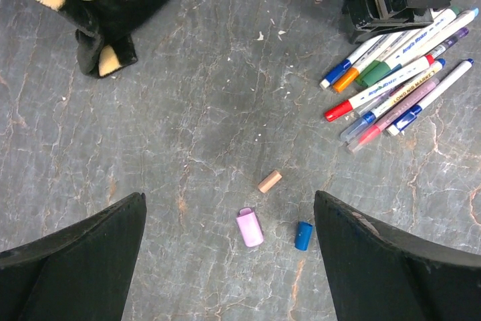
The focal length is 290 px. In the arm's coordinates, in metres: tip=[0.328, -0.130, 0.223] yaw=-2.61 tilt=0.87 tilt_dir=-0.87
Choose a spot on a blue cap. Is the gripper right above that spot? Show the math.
Blue cap: pixel (305, 227)
Where the gripper would land: (263, 170)
Gap right in the picture ≈ 0.050 m
Gap up in the picture ≈ -0.067 m
Picture right, in the arm's axes = (cos(yaw), sin(yaw)) = (cos(-2.61), sin(-2.61)) = (-0.862, -0.507)
Picture up, in the arm's axes = (-sin(yaw), cos(yaw)) = (0.507, -0.862)
Move = gap right × picture right + gap up × picture up = 0.050 × (-0.862, -0.507) + (-0.067) × (0.507, -0.862) = (-0.077, 0.032) m
Goal = tip + move = (0.328, -0.130) + (-0.077, 0.032) = (0.251, -0.098) m
Distance to move = √((-0.077)² + 0.032²) = 0.083 m
Lined up (within 0.02 m)? 0.083 ≥ 0.02, so no
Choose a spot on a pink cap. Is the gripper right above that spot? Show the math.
Pink cap: pixel (248, 223)
Where the gripper would land: (263, 170)
Gap right in the picture ≈ -0.017 m
Gap up in the picture ≈ -0.062 m
Picture right, in the arm's axes = (cos(yaw), sin(yaw)) = (cos(-2.61), sin(-2.61)) = (-0.862, -0.507)
Picture up, in the arm's axes = (-sin(yaw), cos(yaw)) = (0.507, -0.862)
Move = gap right × picture right + gap up × picture up = -0.017 × (-0.862, -0.507) + (-0.062) × (0.507, -0.862) = (-0.017, 0.062) m
Goal = tip + move = (0.328, -0.130) + (-0.017, 0.062) = (0.311, -0.068) m
Distance to move = √((-0.017)² + 0.062²) = 0.064 m
Lined up (within 0.02 m)? 0.064 ≥ 0.02, so no
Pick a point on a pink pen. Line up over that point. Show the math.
Pink pen: pixel (413, 98)
Where the gripper would land: (263, 170)
Gap right in the picture ≈ 0.167 m
Gap up in the picture ≈ 0.081 m
Picture right, in the arm's axes = (cos(yaw), sin(yaw)) = (cos(-2.61), sin(-2.61)) = (-0.862, -0.507)
Picture up, in the arm's axes = (-sin(yaw), cos(yaw)) = (0.507, -0.862)
Move = gap right × picture right + gap up × picture up = 0.167 × (-0.862, -0.507) + 0.081 × (0.507, -0.862) = (-0.103, -0.154) m
Goal = tip + move = (0.328, -0.130) + (-0.103, -0.154) = (0.225, -0.284) m
Distance to move = √((-0.103)² + (-0.154)²) = 0.185 m
Lined up already (within 0.02 m)? 0.185 ≥ 0.02, so no
